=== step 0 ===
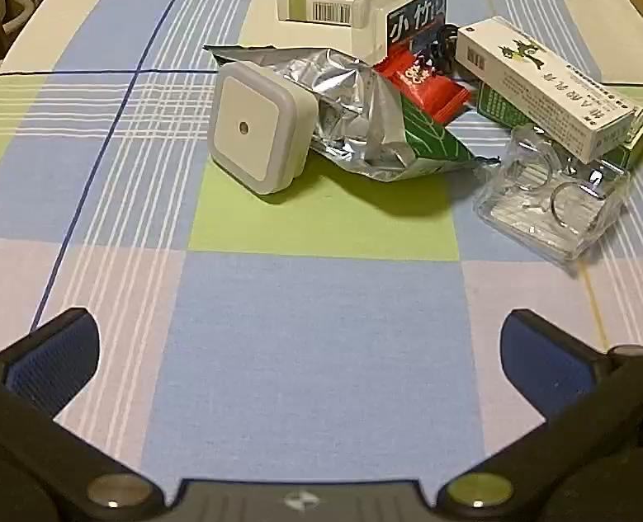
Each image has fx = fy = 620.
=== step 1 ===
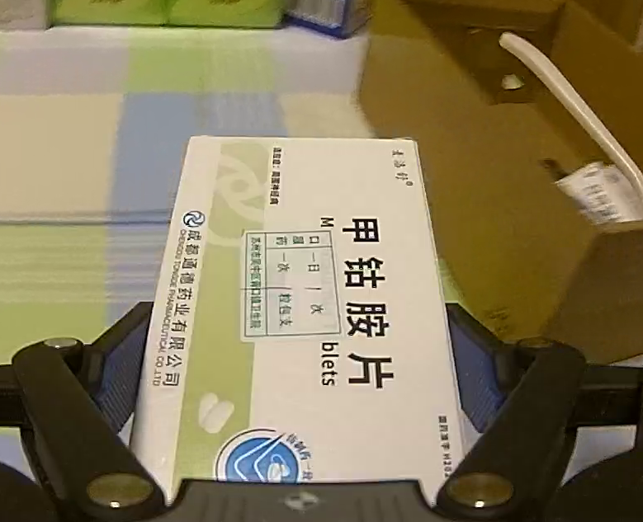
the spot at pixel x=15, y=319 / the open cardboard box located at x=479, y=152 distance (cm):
29.6
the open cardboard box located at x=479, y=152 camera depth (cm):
36.0
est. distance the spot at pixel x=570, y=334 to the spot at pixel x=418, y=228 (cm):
21.7
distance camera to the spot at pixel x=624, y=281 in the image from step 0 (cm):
30.9
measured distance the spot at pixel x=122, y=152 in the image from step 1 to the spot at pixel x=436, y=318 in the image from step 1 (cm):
38.5
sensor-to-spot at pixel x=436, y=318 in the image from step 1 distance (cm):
13.6
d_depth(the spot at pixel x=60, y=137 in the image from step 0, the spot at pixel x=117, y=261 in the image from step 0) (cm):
6.5
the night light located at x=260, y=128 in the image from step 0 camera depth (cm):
32.6
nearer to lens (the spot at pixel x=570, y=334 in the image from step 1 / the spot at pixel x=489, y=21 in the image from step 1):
spot at pixel x=570, y=334 in the image from step 1
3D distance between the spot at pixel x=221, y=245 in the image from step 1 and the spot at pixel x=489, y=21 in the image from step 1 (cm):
48.0
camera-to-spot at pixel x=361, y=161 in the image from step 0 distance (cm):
32.8
